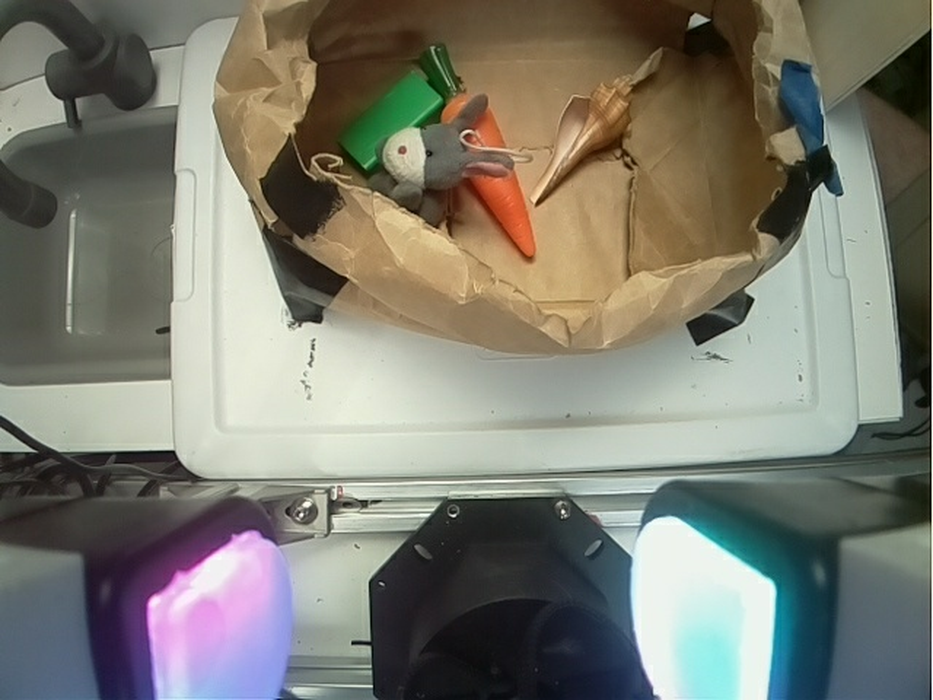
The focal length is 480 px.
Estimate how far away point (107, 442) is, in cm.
29.2
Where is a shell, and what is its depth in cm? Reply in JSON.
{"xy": [589, 131], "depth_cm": 26.7}
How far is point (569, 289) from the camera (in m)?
0.280
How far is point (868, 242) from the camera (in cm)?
28.3
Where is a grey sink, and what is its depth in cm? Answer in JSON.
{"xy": [73, 279], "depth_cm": 36.5}
